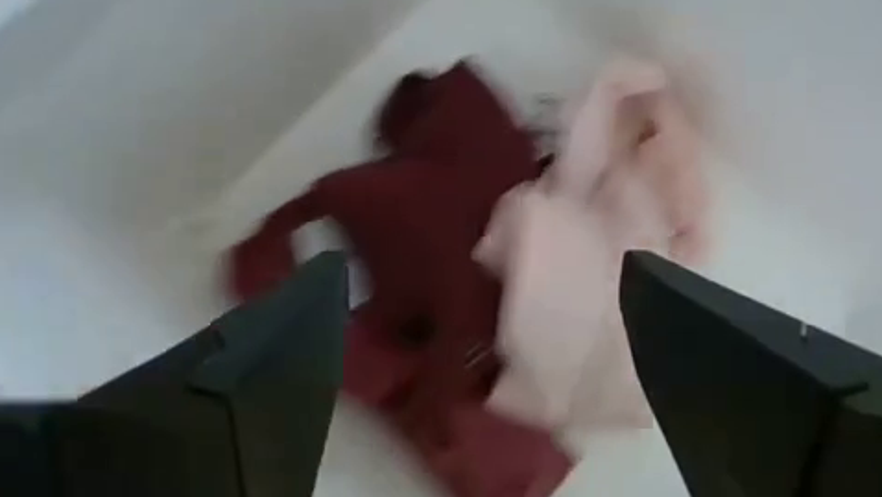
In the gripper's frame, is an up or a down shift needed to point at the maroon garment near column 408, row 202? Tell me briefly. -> You'd move down.
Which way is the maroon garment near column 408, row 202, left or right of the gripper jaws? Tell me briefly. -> I'd say left.
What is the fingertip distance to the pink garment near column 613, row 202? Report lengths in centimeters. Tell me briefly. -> 19.7 centimeters, roughly.
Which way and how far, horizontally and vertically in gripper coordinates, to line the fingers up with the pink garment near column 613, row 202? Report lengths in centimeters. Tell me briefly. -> Go 7.9 centimeters right and 5.5 centimeters down.
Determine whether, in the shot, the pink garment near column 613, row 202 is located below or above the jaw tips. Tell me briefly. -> The pink garment near column 613, row 202 appears above the jaw tips in the shot.
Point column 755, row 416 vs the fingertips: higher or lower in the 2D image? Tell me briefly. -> Point column 755, row 416 is lower in the 2D image.
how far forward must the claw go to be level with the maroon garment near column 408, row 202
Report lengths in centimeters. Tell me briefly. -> Roughly 17.2 centimeters ahead of the tips.
